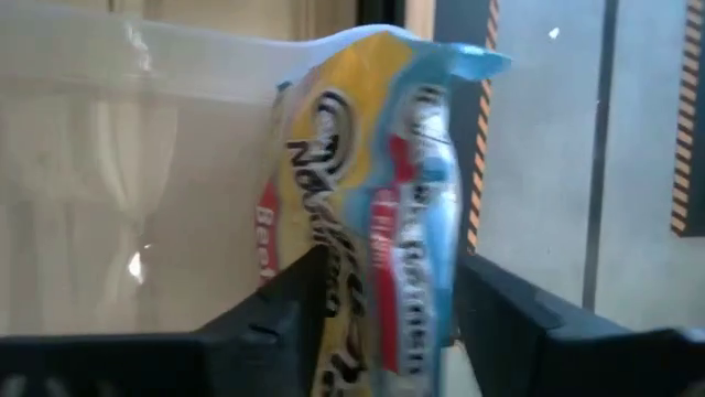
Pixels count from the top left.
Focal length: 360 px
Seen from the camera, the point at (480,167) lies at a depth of 123 cm.
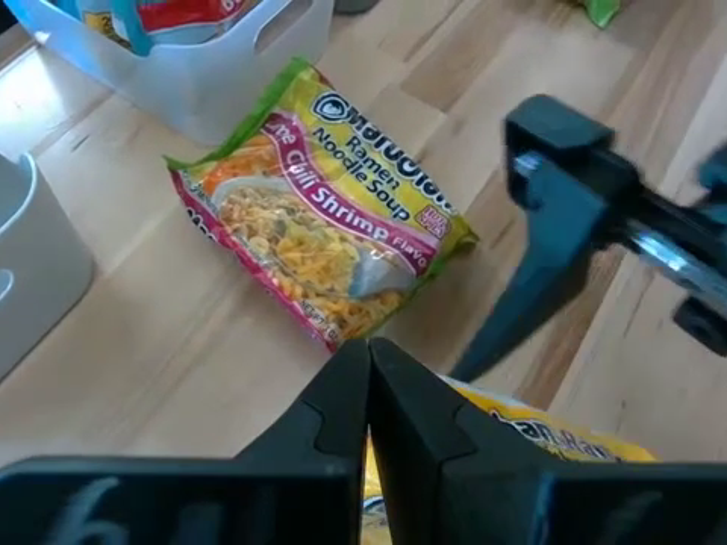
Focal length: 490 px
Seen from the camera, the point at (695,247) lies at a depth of 16 cm.
